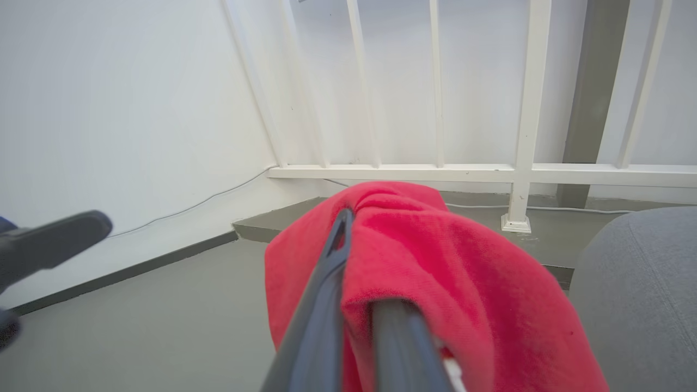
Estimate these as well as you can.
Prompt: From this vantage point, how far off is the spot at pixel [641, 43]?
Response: 23.1 inches

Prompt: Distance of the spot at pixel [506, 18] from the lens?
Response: 27.8 inches

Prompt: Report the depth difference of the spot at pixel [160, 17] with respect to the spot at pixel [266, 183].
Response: -13.3 inches

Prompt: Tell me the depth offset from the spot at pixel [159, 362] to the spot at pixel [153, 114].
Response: 4.9 inches

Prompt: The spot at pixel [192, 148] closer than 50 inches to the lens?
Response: yes

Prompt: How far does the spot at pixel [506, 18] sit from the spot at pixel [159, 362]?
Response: 51.4 inches

